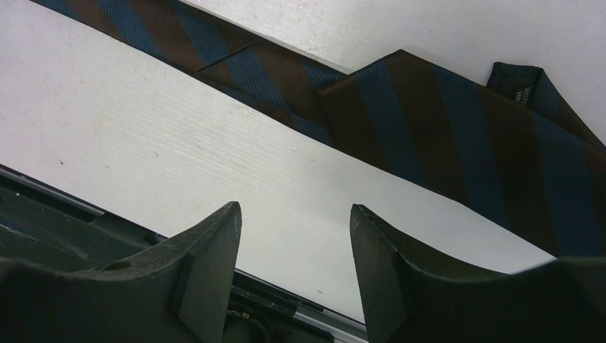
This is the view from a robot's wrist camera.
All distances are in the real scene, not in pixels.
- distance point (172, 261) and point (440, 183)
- roughly 0.176 metres
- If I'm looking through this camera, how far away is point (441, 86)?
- Its depth is about 0.172 metres.
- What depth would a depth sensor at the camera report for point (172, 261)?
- The depth is 0.077 metres.
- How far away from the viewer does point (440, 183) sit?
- The depth is 0.202 metres.
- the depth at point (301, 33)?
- Around 0.182 metres.
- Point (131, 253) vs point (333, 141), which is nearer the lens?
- Point (333, 141) is in front.
